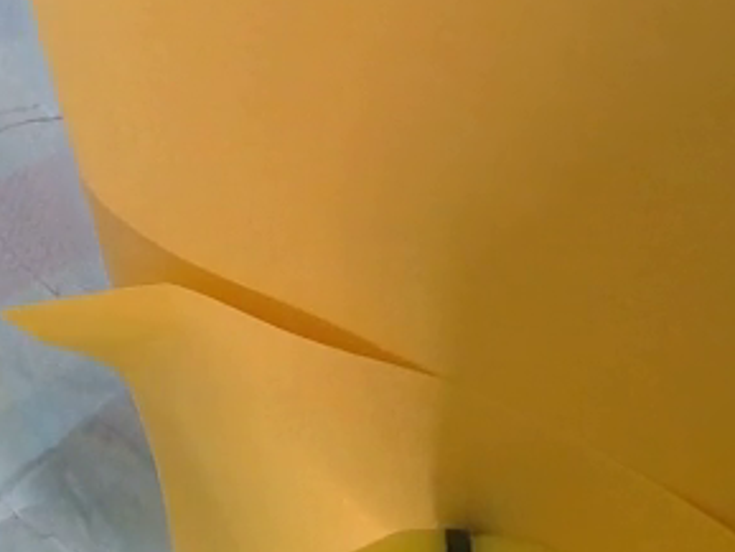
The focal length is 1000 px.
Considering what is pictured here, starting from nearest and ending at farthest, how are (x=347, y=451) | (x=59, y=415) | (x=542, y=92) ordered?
(x=542, y=92)
(x=347, y=451)
(x=59, y=415)

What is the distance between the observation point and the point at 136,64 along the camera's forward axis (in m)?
0.094

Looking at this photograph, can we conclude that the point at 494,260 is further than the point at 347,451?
No

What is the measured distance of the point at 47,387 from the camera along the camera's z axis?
0.161m

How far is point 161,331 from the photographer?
114mm

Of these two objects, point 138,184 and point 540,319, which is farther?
point 138,184

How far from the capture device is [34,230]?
0.435 ft

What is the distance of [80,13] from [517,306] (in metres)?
0.053

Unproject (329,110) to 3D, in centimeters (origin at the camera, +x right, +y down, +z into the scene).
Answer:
(-0.3, -1.3, 7.7)

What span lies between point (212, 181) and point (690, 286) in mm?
49

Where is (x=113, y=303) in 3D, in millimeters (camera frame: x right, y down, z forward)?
(-29, 3, 118)

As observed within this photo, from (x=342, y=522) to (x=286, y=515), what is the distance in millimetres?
11

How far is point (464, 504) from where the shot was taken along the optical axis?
9.1cm

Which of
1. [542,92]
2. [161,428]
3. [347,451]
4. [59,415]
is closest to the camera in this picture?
[542,92]

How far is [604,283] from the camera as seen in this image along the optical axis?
0.066 m

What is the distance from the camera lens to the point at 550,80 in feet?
0.198

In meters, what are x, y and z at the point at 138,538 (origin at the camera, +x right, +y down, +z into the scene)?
(-0.036, 0.041, 0.165)

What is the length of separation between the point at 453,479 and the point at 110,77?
5.1cm

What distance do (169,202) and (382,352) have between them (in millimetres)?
29

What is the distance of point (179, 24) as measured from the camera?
0.282 ft

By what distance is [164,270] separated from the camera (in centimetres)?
11.3

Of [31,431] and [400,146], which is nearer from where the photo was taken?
[400,146]

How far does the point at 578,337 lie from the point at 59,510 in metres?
0.146
